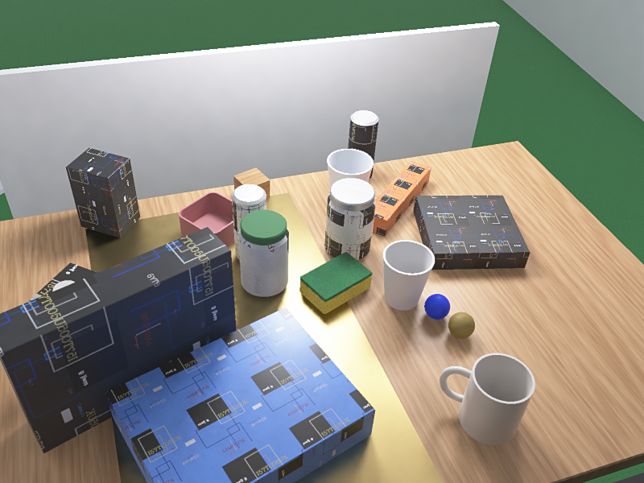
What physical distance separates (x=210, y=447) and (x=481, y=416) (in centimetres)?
33.9

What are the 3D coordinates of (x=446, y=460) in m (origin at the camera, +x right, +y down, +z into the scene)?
(0.159, 0.280, 0.823)

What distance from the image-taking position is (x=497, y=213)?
1.156 m

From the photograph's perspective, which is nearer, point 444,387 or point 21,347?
point 21,347

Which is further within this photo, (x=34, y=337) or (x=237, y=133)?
(x=237, y=133)

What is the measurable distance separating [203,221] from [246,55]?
1.193 feet

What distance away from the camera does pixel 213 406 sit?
0.802m

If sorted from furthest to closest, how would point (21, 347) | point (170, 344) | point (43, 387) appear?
point (170, 344) → point (43, 387) → point (21, 347)

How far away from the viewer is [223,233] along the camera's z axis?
1.084 meters

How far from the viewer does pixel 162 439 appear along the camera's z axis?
2.504 feet

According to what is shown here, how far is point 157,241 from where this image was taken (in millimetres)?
1115

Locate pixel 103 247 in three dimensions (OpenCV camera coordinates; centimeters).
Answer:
(-37.2, 1.0, 109.6)

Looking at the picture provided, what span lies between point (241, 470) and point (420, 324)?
0.382 meters

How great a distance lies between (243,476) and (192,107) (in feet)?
2.671

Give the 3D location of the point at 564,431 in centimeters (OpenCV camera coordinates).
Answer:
(32.6, 25.4, 86.4)

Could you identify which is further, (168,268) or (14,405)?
(14,405)

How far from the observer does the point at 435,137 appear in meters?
1.576

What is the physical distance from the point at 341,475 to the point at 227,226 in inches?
18.25

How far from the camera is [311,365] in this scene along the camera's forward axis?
2.811 ft

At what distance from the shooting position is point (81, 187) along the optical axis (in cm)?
106.8

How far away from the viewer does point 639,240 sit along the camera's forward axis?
2.652 metres

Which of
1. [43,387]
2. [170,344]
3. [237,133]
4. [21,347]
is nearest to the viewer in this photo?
[21,347]

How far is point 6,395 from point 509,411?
2.162ft
